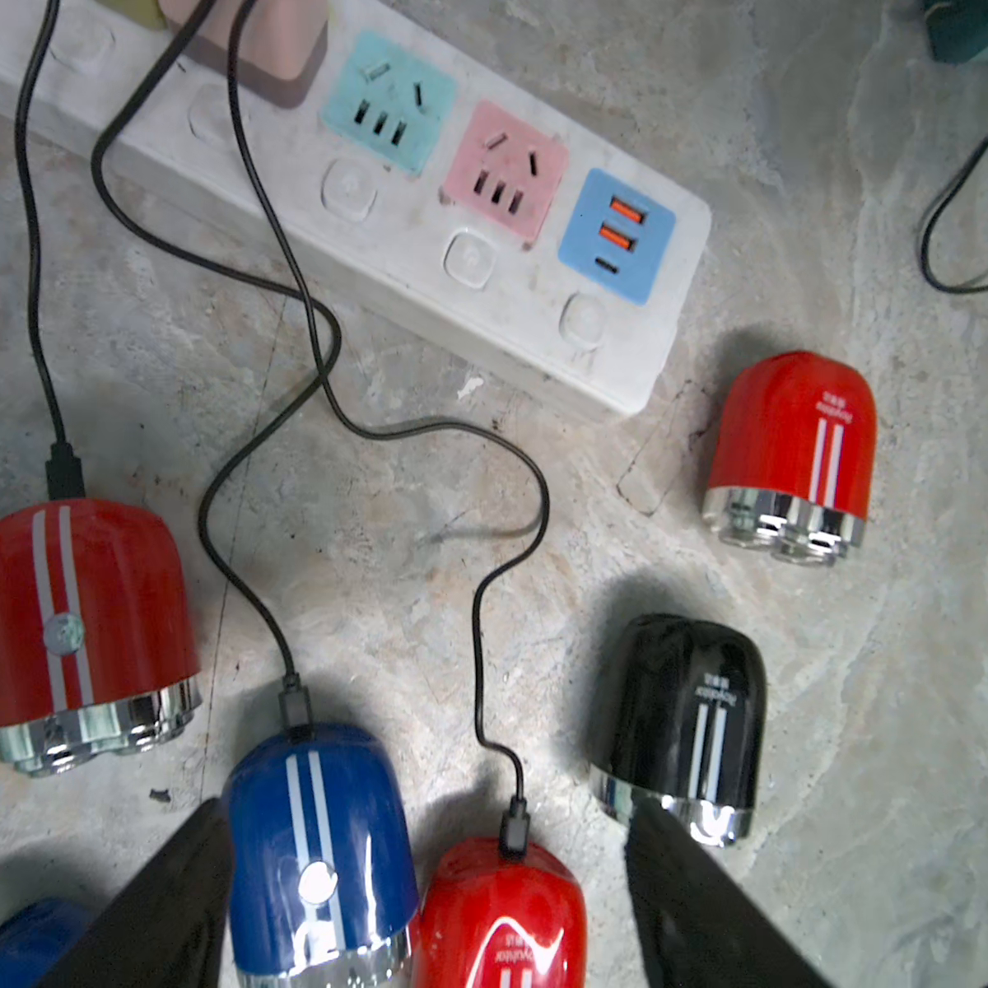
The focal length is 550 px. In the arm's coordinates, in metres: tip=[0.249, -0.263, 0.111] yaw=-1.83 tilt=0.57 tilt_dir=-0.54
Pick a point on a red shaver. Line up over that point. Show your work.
Red shaver: pixel (799, 423)
Spot straight below the gripper: (379, 678)
Gap right in the image ≈ 0.145 m
Gap up in the image ≈ 0.083 m
Image right, in the arm's axes = (cos(yaw), sin(yaw)) = (cos(-1.83), sin(-1.83)) = (-0.256, -0.967)
Image up, in the arm's axes = (-sin(yaw), cos(yaw)) = (0.967, -0.256)
Move = gap right * image right + gap up * image up = 0.145 * (-0.256, -0.967) + 0.083 * (0.967, -0.256) = (0.043, -0.161) m
Goal = tip + move = (0.249, -0.263) + (0.043, -0.161) = (0.292, -0.424) m
Distance to move = sqrt(0.043^2 + (-0.161)^2) = 0.167 m
Lined up before moving (within 0.02 m)? 0.167 >= 0.02, so no
